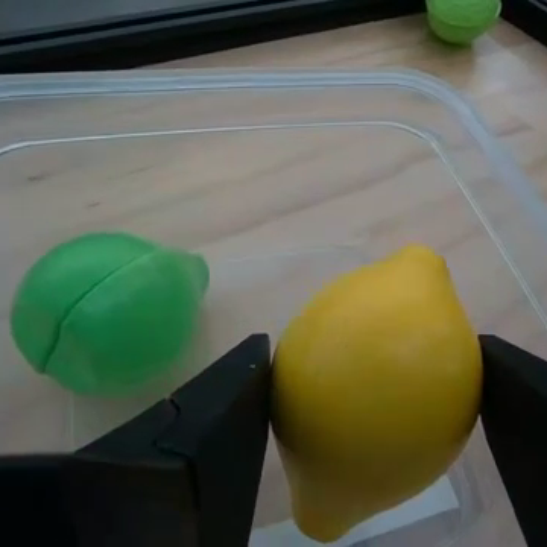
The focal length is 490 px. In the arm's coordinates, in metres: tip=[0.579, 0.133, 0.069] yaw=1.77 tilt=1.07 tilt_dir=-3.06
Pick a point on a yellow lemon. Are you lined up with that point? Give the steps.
Yellow lemon: pixel (374, 386)
Going straight down, the gripper lands at: (374, 364)
Offset right in the picture ≈ -0.007 m
Offset up in the picture ≈ -0.017 m
Picture right, in the arm's axes = (cos(yaw), sin(yaw)) = (cos(1.77), sin(1.77)) = (-0.198, 0.980)
Picture up, in the arm's axes = (-sin(yaw), cos(yaw)) = (-0.980, -0.198)
Move = offset right * picture right + offset up * picture up = -0.007 * (-0.198, 0.980) + (-0.017) * (-0.980, -0.198) = (0.018, -0.003) m
New position = tip + move = (0.579, 0.133) + (0.018, -0.003) = (0.597, 0.130) m
Distance to move = sqrt(0.018^2 + (-0.003)^2) = 0.018 m
Lined up (within 0.02 m)? 0.018 < 0.02, so yes
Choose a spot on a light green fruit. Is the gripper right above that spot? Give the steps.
Light green fruit: pixel (105, 310)
Going straight down, the gripper lands at: (374, 364)
Offset right in the picture ≈ -0.065 m
Offset up in the picture ≈ 0.018 m
Picture right, in the arm's axes = (cos(yaw), sin(yaw)) = (cos(1.77), sin(1.77)) = (-0.198, 0.980)
Picture up, in the arm's axes = (-sin(yaw), cos(yaw)) = (-0.980, -0.198)
Move = offset right * picture right + offset up * picture up = -0.065 * (-0.198, 0.980) + 0.018 * (-0.980, -0.198) = (-0.005, -0.067) m
New position = tip + move = (0.579, 0.133) + (-0.005, -0.067) = (0.574, 0.066) m
Distance to move = sqrt((-0.005)^2 + (-0.067)^2) = 0.067 m
Lined up (within 0.02 m)? 0.067 >= 0.02, so no
